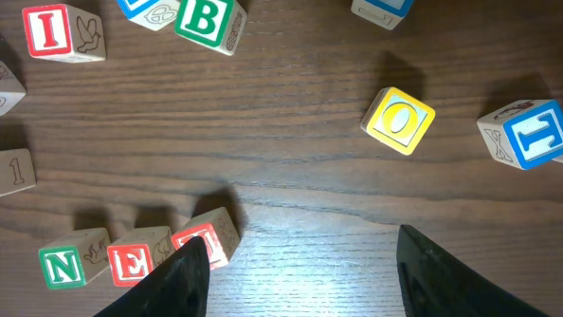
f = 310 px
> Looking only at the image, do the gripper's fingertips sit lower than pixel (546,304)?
no
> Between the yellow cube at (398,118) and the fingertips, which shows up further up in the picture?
the yellow cube at (398,118)
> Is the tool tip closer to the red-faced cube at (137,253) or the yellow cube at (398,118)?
the yellow cube
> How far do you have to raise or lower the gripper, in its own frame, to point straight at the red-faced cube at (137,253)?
7.8 cm down
